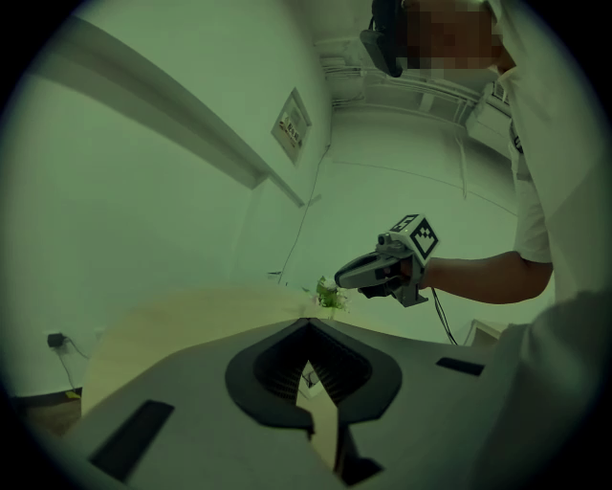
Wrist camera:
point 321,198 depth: 1604 mm.
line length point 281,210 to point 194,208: 722 mm.
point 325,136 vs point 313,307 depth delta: 1053 mm.
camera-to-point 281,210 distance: 1250 mm.
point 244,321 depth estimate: 401 mm.
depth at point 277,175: 984 mm.
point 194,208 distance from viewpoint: 653 mm.
